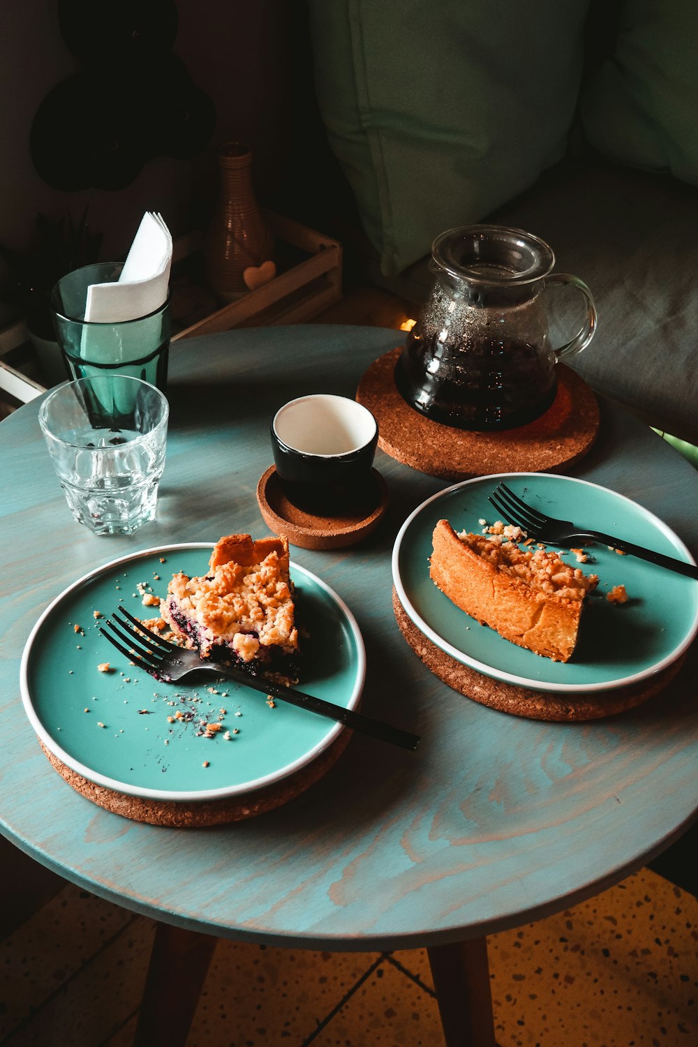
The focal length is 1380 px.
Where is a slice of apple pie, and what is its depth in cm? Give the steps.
Position in the image: (513, 590)
Edge pixels: (433, 544), (578, 625)
Size in pixels = sqrt((578 - 433)^2 + (625 - 544)^2) = 166 px
Physical size: about 10.1 cm
Depth = focal length * physical size / size in pixels = 1380 * 10.1 / 166 = 84.0 cm
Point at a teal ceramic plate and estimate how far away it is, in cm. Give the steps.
Position in the image: (144, 707)
Edge pixels: (24, 682), (357, 701)
Size in pixels = sqrt((357 - 24)^2 + (701 - 682)^2) = 334 px
Physical size: about 19.0 cm
Depth = focal length * physical size / size in pixels = 1380 * 19.0 / 334 = 78.5 cm
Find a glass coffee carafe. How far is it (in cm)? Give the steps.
Position in the image: (486, 332)
Edge pixels: (461, 428), (516, 229)
Size in pixels = sqrt((516 - 461)^2 + (428 - 229)^2) = 206 px
Physical size: about 14.9 cm
Depth = focal length * physical size / size in pixels = 1380 * 14.9 / 206 = 99.8 cm
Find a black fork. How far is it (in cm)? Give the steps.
Position in the image: (190, 664)
Edge pixels: (100, 629), (417, 743)
Size in pixels = sqrt((417 - 100)^2 + (743 - 629)^2) = 337 px
Physical size: about 19.5 cm
Depth = focal length * physical size / size in pixels = 1380 * 19.5 / 337 = 79.9 cm
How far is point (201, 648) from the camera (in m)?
0.804
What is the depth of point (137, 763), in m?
0.757
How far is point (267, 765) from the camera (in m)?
0.756
